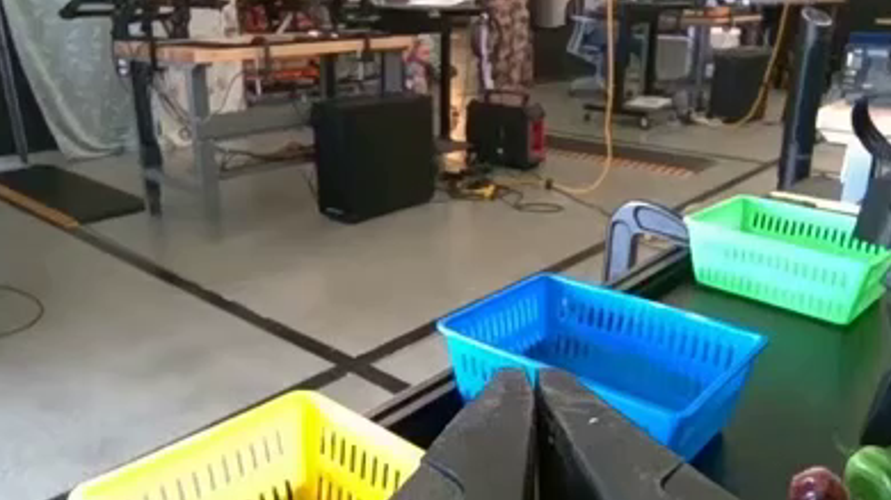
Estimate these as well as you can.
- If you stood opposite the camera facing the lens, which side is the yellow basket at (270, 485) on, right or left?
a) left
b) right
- b)
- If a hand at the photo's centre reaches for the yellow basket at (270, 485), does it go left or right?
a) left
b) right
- a)
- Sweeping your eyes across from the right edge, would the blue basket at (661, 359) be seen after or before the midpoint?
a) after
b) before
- b)
